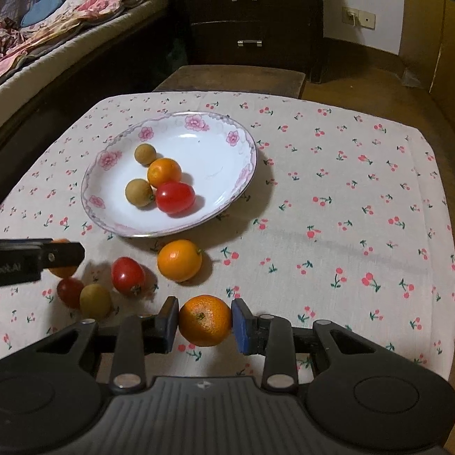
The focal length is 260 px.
Input: Suppose scene points in front of the lens get negative z values. Which object's z is the maximum of the two, the dark drawer chest or the yellow-green fruit at 95,301?
Output: the yellow-green fruit
Input: In a horizontally flipped print of this photo, which half, left or right, should you tell a friend to check for the part of the flowered white plate at 108,159?
Output: right
Input: Scanning this photo from top to bottom, which do you reach first, the yellow-green fruit at 95,301 or the dark drawer chest?
Output: the dark drawer chest
Input: Suppose a detector swapped the horizontal pixel positions of the yellow-green fruit at 95,301 and the dark drawer chest, with x growing rightward. Would the x-value it gives the yellow-green fruit at 95,301 be too small or too large?
Output: too large
Input: If you're looking at the red tomato at 175,197 in the image and want to look at the dark drawer chest next, which way do you shift your gaze, left or right?
Output: right
Input: If you cut the picture in two and binned the half without the part of the flowered white plate at 108,159, which half, left or right, did you bin?
Output: right
